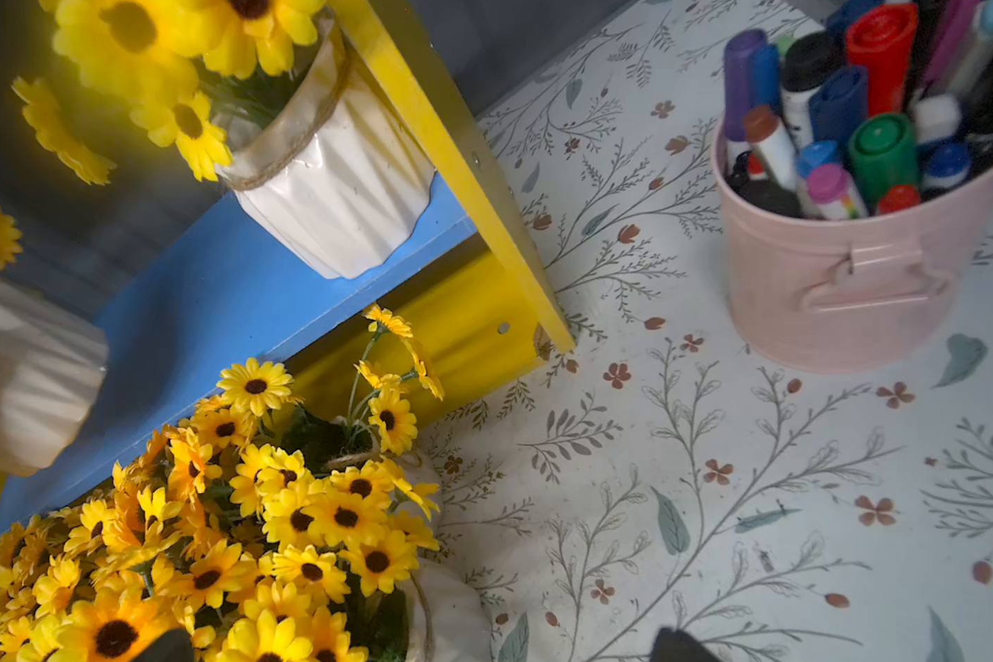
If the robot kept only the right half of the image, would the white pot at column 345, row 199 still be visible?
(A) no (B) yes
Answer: A
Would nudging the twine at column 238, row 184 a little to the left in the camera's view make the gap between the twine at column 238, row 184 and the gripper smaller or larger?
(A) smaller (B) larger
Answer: B
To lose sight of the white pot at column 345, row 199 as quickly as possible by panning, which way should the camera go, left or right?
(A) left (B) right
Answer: B
